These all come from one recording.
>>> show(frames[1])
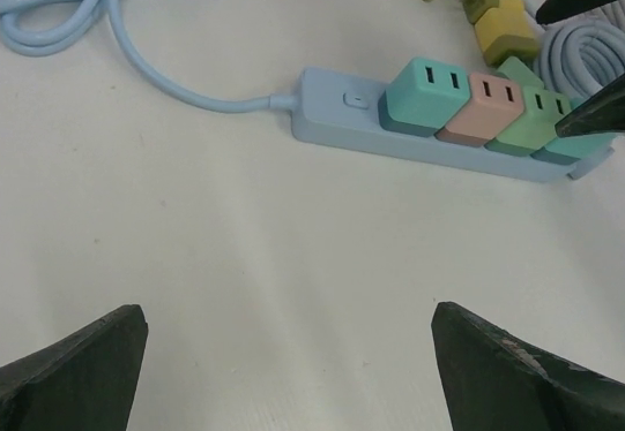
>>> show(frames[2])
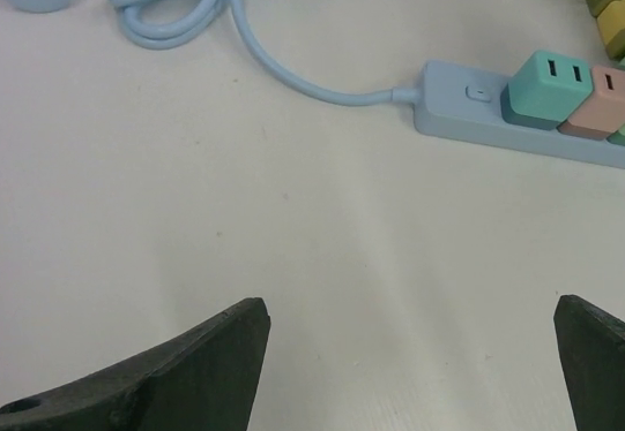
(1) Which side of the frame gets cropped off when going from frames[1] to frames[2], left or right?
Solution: right
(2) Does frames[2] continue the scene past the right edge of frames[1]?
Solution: no
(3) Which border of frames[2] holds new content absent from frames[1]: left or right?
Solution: left
